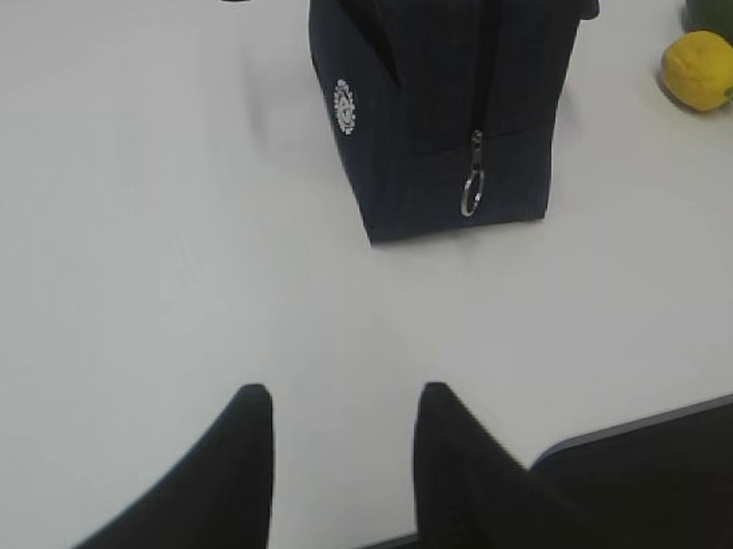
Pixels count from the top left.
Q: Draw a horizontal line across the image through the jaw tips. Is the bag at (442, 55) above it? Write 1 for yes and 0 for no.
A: 1.
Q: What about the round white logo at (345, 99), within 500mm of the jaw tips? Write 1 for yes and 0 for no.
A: 1
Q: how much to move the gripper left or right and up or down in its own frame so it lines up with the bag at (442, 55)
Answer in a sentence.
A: In gripper coordinates, pointing the fingers straight at the bag at (442, 55) calls for a shift of 4.9cm right and 5.3cm up.
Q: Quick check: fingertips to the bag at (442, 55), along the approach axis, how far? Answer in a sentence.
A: The approach-axis offset between the TCP and the bag at (442, 55) is 22.8cm.
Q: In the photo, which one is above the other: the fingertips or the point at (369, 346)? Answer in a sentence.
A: In the photo, the point at (369, 346) is above the fingertips.
